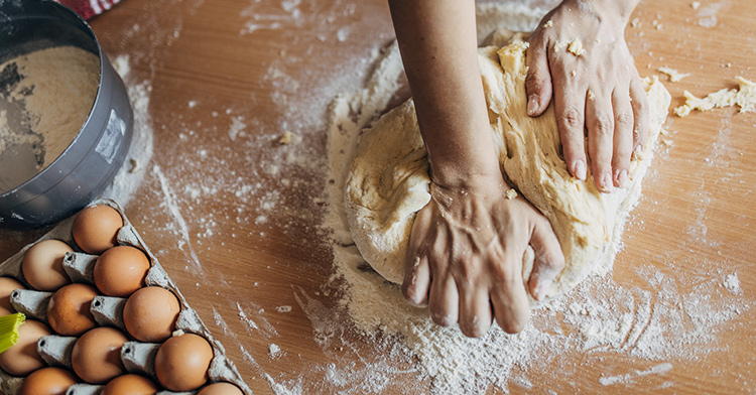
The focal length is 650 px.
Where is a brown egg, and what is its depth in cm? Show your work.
Position in the image: (183, 362)
Opposite edges: (163, 385), (204, 338)
Apparent size = sqrt((204 - 163)^2 + (385 - 338)^2) = 62 px
True size ≈ 4.9 cm
Distance from the camera = focal length * true size / apparent size = 650 * 4.9 / 62 = 51.4 cm
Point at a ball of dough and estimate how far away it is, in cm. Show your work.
Position in the image: (520, 160)
Opposite edges: (348, 181), (647, 166)
Apparent size = sqrt((647 - 348)^2 + (181 - 166)^2) = 299 px
True size ≈ 25.4 cm
Distance from the camera = focal length * true size / apparent size = 650 * 25.4 / 299 = 55.2 cm
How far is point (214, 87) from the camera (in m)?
0.70
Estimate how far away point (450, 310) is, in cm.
51.0
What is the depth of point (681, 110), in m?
0.61
